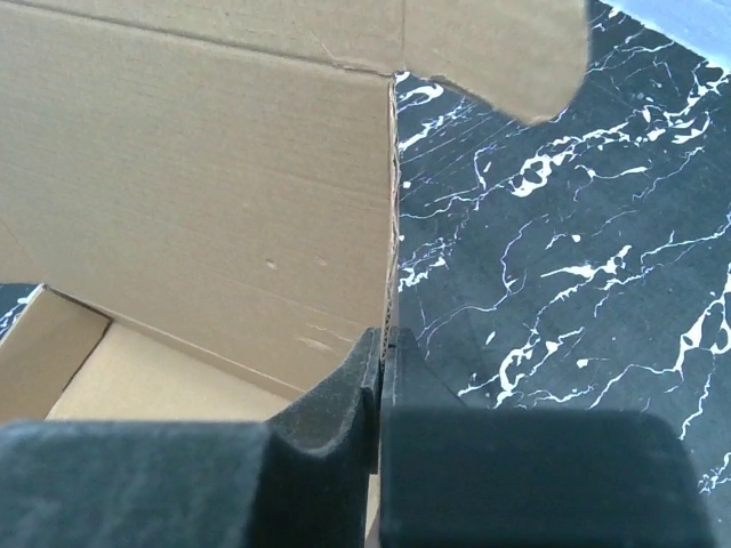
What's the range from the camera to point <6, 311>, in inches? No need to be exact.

17 in.

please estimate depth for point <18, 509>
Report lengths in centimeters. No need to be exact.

Somewhere near 3 cm.

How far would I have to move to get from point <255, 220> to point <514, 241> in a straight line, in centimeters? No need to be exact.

Straight line: 22 cm.

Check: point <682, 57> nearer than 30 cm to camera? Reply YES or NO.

NO.

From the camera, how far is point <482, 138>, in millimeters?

About 397 mm from the camera.

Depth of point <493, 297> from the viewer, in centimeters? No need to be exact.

Roughly 33 cm.

